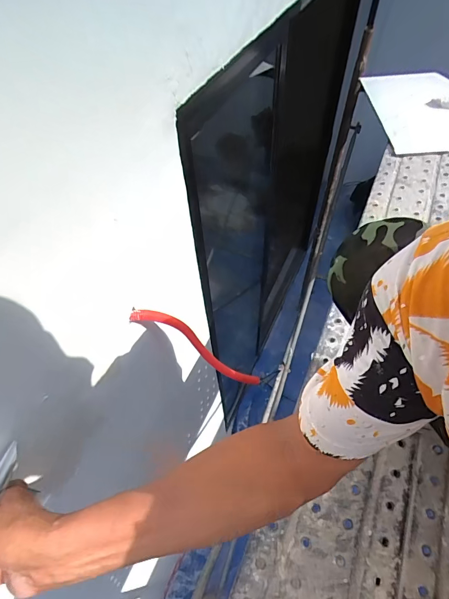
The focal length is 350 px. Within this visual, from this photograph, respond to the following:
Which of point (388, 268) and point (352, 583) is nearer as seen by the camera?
point (388, 268)

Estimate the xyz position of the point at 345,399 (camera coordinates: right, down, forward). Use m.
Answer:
(0.104, 0.086, 0.299)

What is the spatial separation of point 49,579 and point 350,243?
406 mm

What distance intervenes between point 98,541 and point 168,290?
2.476 feet

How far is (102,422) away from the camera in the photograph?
0.651 metres

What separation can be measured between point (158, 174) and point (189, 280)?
0.355 m

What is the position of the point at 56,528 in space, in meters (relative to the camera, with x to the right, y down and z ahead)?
(-0.145, 0.199, 0.301)

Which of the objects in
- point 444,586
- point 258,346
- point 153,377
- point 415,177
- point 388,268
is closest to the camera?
point 388,268

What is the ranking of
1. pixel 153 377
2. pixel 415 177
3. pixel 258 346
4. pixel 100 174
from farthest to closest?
1. pixel 258 346
2. pixel 415 177
3. pixel 153 377
4. pixel 100 174

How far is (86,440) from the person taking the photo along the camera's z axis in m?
0.628

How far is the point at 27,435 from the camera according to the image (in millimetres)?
476

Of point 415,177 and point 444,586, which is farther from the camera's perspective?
point 415,177

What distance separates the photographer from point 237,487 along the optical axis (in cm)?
34.4

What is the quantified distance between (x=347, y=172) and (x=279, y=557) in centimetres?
209.6

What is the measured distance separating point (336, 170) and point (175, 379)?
5.368 feet

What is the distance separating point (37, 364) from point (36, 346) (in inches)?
1.19

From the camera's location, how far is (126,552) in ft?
1.032

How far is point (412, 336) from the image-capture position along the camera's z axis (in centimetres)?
24.7

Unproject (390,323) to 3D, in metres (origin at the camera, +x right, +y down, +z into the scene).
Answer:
(0.127, 0.019, 0.266)

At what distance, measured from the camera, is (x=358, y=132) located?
1.847 metres

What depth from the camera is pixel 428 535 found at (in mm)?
524

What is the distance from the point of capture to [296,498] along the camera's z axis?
1.159 ft

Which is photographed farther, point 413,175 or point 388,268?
point 413,175
